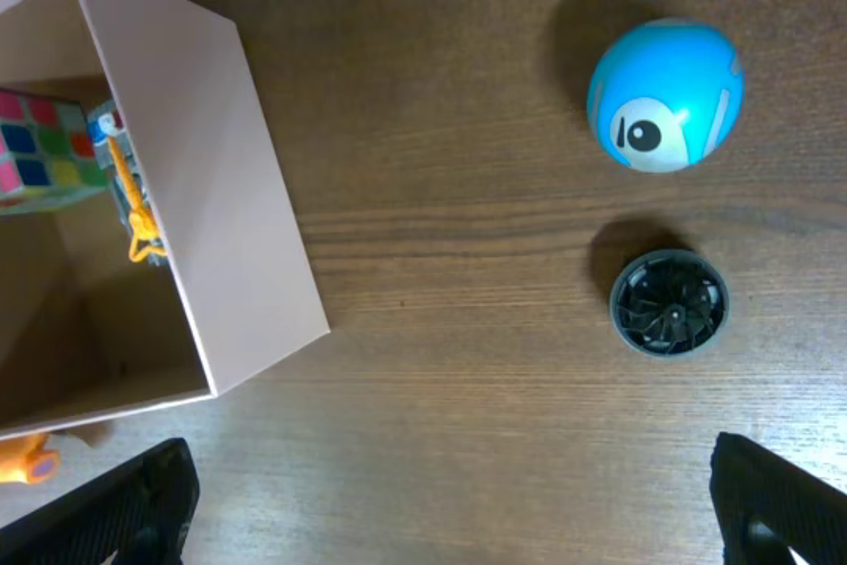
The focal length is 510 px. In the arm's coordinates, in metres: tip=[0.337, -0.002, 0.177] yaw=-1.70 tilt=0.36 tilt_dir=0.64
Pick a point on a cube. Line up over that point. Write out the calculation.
Cube: pixel (21, 165)
Going straight down, the gripper lands at: (529, 287)
Error right in the picture ≈ -0.277 m
Error up in the picture ≈ 0.064 m
Picture right, in the arm's axes = (cos(yaw), sin(yaw)) = (cos(-1.70), sin(-1.70)) = (-0.129, -0.992)
Picture up, in the arm's axes = (-sin(yaw), cos(yaw)) = (0.992, -0.129)
Move = error right × picture right + error up × picture up = -0.277 × (-0.129, -0.992) + 0.064 × (0.992, -0.129) = (0.099, 0.267) m
Goal = tip + move = (0.337, -0.002) + (0.099, 0.267) = (0.436, 0.265) m
Distance to move = √(0.099² + 0.267²) = 0.285 m
Lined up to begin with (within 0.02 m)? 0.285 ≥ 0.02, so no
